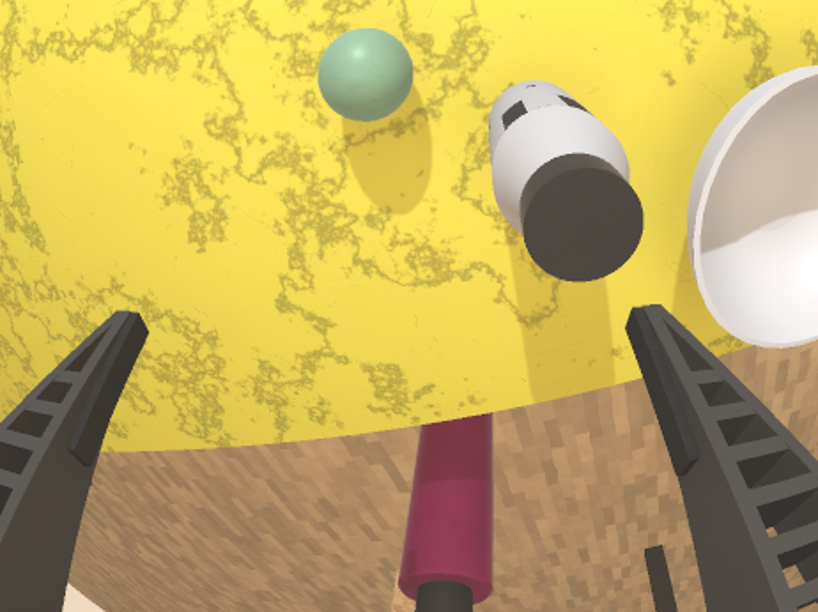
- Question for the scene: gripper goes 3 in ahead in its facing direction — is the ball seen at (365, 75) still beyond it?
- Yep
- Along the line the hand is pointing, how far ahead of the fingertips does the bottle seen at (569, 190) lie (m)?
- 0.026 m
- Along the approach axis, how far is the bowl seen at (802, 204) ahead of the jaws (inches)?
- 4.5 in
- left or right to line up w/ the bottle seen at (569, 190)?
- Right
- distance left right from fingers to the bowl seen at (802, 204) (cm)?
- Right by 21.2 cm
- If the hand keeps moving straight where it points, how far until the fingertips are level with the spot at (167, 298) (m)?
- 0.136 m
